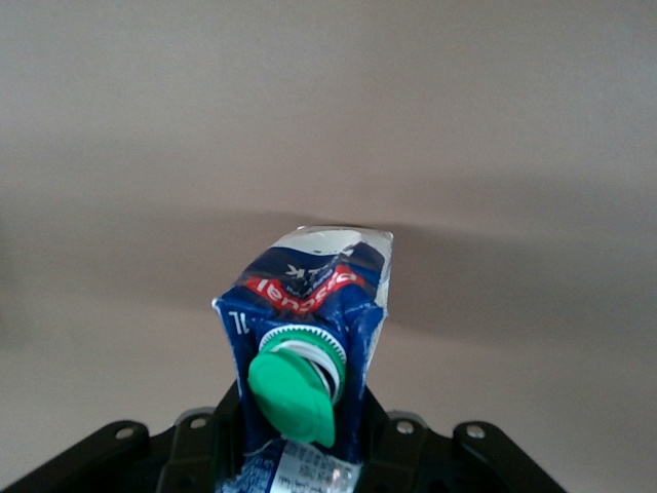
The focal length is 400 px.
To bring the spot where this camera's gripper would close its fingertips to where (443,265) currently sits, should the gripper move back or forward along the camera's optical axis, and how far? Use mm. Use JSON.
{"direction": "forward", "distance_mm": 170}

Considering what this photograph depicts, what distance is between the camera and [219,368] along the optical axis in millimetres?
395

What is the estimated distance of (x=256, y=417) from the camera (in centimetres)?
12.3

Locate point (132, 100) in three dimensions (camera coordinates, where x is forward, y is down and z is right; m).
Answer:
(0.318, -0.119, -0.160)

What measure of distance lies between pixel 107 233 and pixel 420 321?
294mm

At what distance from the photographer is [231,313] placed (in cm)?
12.5

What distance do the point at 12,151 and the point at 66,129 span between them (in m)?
0.058

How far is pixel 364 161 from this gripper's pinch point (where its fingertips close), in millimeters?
200

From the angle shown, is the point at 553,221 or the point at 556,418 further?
the point at 556,418

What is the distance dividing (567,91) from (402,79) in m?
0.117

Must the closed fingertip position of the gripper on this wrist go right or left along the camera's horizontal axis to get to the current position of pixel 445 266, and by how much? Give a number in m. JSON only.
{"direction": "right", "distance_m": 0.107}

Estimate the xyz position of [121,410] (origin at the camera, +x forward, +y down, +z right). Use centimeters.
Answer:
(42.8, 17.6, -22.7)

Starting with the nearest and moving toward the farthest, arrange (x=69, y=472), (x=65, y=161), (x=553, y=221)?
(x=69, y=472) < (x=553, y=221) < (x=65, y=161)

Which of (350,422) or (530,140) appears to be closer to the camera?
(350,422)

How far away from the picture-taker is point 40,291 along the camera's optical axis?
1.274ft

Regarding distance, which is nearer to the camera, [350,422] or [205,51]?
[350,422]

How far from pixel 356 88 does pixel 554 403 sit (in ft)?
1.084

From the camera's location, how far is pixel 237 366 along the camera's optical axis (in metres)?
0.127

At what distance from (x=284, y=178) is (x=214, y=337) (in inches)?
6.78

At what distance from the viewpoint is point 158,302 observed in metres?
0.377

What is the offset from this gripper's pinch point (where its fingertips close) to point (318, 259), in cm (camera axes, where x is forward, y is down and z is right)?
(0.4, -5.5, 0.6)

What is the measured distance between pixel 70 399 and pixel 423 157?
1.458 ft

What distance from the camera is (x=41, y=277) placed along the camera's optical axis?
383 mm

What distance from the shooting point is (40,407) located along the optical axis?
43.9 cm

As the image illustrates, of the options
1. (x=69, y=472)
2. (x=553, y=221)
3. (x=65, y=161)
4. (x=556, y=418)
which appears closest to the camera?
(x=69, y=472)

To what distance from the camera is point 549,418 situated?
0.371 metres

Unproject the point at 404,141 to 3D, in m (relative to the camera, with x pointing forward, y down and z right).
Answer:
(0.305, -0.082, 0.057)
